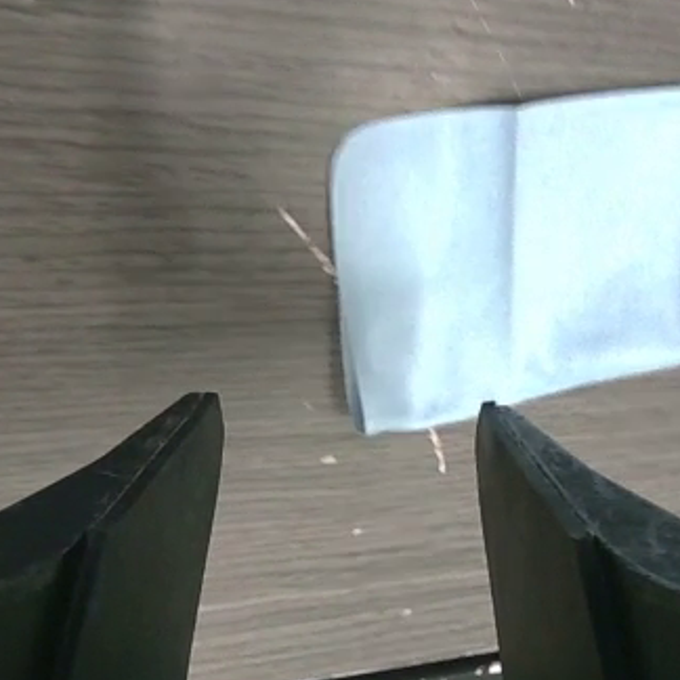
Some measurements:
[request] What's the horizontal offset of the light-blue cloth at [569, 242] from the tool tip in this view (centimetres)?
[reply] 5.1 cm to the right
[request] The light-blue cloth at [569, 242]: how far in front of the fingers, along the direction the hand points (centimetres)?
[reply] 5.3 cm
